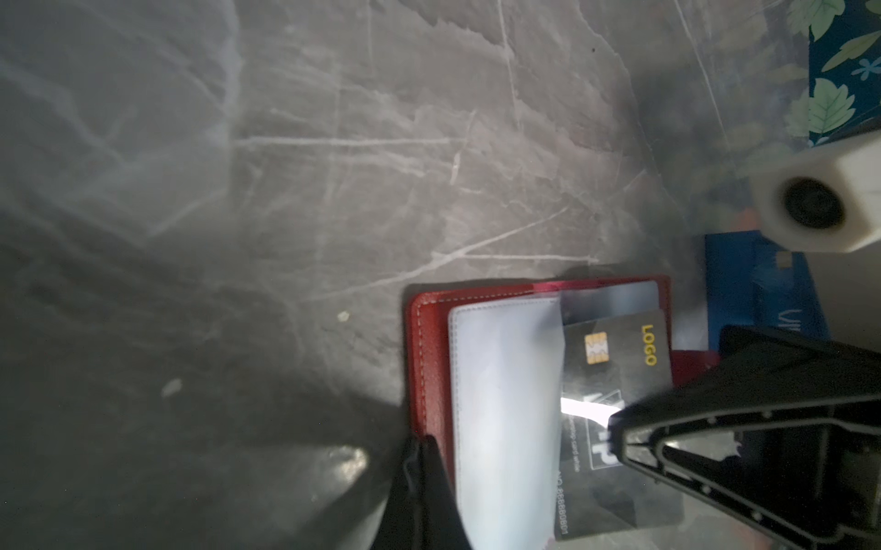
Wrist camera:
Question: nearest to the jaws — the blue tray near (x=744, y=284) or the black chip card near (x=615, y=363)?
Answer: The black chip card

